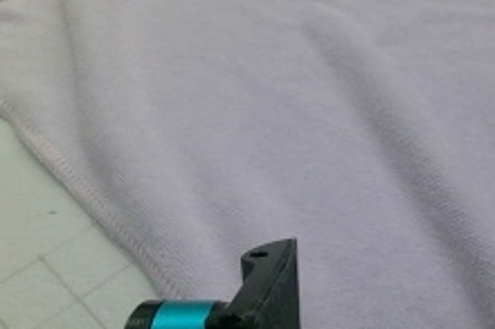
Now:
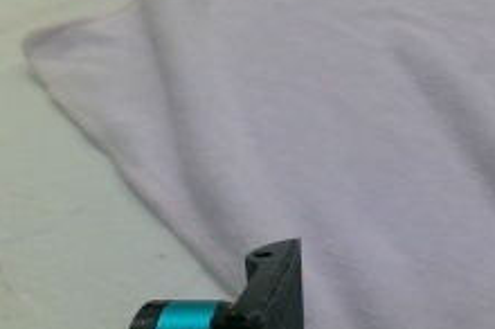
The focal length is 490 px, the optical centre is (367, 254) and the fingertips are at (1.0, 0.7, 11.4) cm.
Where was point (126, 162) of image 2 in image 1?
[25, 127]
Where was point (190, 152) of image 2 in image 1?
[86, 114]
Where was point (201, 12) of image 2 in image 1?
out of view
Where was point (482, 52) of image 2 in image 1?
[389, 28]
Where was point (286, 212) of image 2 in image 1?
[184, 173]
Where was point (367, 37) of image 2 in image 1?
[279, 16]
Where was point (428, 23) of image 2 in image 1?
[340, 3]
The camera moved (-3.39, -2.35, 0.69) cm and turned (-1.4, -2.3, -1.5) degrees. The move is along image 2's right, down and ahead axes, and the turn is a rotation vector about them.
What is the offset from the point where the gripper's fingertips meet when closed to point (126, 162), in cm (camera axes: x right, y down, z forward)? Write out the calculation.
In image 1: (25, 127)
Lens distortion: small
With the camera's turn undone = (25, 127) rotated by (1.4, 2.3, 1.5) degrees = (55, 109)
Parallax in x = 55 - 126 = -71 px
Pixels from centre = 55 - 367 = -312 px
Depth = (focal length · move right - pixels from centre · move ahead) / parallax = (490 · (-3.39) - (-312) · 0.69) / (-71) = (-1661.1 - (-215.28)) / (-71) = -1445.82 / (-71) = 20.4 cm
Right of the camera = (x - centre x) · depth / focal length = (126 - 367) · 20.4 / 490 = -10.0 cm
Down from the camera = (y - centre y) · depth / focal length = (162 - 254) · 20.4 / 490 = -3.8 cm
Offset = (right, down, depth) - fingertips = (-10.0, -3.8, 20.4) - (1.0, 0.7, 11.4) = (-11.0, -4.5, 9.0) cm
Between the fingers? no
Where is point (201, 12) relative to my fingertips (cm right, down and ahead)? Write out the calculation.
In image 1: out of view, so can't triangulate
Estimated depth ≈ 26.7 cm
Right of the camera = (x - centre x) · depth / focal length = (201 - 367) · 26.7 / 490 = -9.0 cm
Down from the camera = (y - centre y) · depth / focal length = (12 - 254) · 26.7 / 490 = -13.2 cm
Offset = (right, down, depth) - fingertips = (-9.0, -13.2, 26.7) - (1.0, 0.7, 11.4) = (-10.0, -13.9, 15.3) cm
Between the fingers? no
